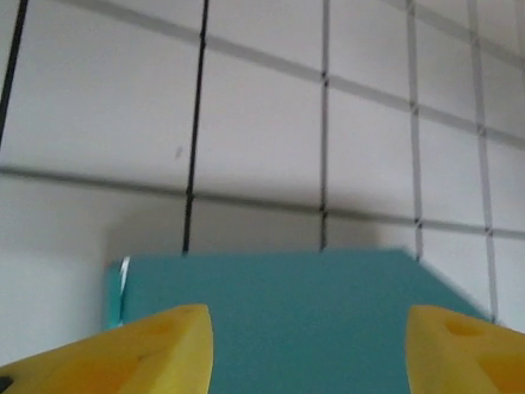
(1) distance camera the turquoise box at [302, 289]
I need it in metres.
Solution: 0.257 m.
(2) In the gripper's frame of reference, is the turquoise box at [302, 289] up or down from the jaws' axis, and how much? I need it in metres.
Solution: Down by 0.108 m.
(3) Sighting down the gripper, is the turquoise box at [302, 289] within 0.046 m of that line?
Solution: No.
